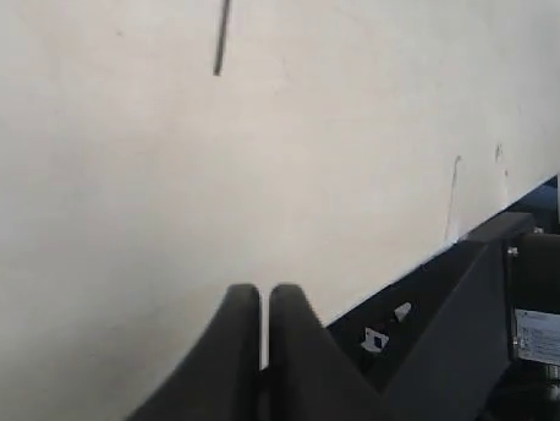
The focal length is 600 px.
Prompt: How far is point (547, 152) to point (548, 277) in centimeters? Tell me briefly.
Response: About 27.8cm.

Prompt: At what distance from the camera does point (548, 277) appear in centimeters? Tell me briefly.
Response: That's 45.7cm.

Prompt: Who's farther from the camera here, point (237, 216) or point (287, 375)? Tell me briefly.
Response: Probably point (237, 216).

Prompt: From this vantage point, how far off is point (545, 89) in centimeters? Tell me briefly.
Response: Maybe 68.8cm.

Prompt: Point (287, 375) to point (339, 397), how far in centimeters? Tell me briefly.
Response: Close to 0.9cm.

